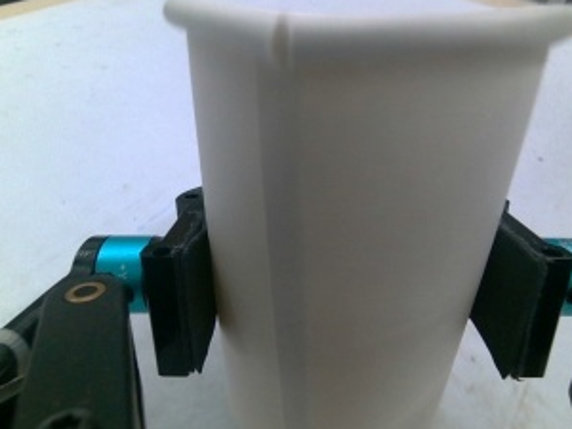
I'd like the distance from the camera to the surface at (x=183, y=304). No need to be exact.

3 inches

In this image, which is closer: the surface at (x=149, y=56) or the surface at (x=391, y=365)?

the surface at (x=391, y=365)

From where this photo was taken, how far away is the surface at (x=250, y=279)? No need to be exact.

3 inches

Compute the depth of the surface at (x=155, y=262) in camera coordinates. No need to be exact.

3 inches

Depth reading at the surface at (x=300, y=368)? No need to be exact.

3 inches

